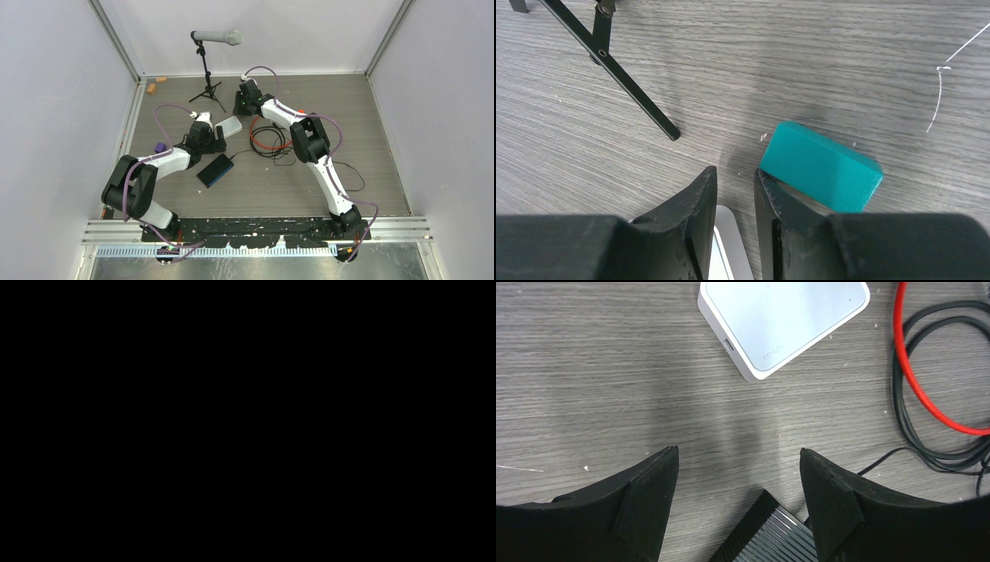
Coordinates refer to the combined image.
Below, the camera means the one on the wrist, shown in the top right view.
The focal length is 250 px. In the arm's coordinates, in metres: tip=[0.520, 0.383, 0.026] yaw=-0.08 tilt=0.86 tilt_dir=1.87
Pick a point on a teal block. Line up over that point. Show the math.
Teal block: pixel (822, 166)
Where the gripper would land: (738, 172)
Offset right in the picture ≈ 0.051 m
Offset up in the picture ≈ 0.012 m
Picture right, in the arm's axes = (cos(yaw), sin(yaw)) = (cos(-0.08), sin(-0.08)) = (0.997, -0.080)
Picture up, in the arm's axes = (-sin(yaw), cos(yaw)) = (0.080, 0.997)
Move = offset right × picture right + offset up × picture up = 0.051 × (0.997, -0.080) + 0.012 × (0.080, 0.997) = (0.052, 0.008) m
Target = tip + move = (0.520, 0.383) + (0.052, 0.008) = (0.572, 0.391) m
Length of the move = √(0.052² + 0.008²) = 0.053 m
Lined up already (within 0.02 m)? 0.053 ≥ 0.02, so no
